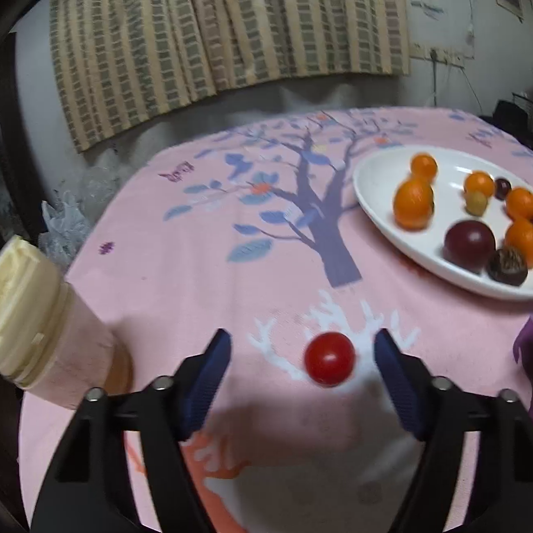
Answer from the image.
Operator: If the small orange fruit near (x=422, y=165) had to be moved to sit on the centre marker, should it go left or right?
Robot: left
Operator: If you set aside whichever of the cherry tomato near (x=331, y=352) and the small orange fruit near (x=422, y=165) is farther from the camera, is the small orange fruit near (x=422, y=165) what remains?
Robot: no
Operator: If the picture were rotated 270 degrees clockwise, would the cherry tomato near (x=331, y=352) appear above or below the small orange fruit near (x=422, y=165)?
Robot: below
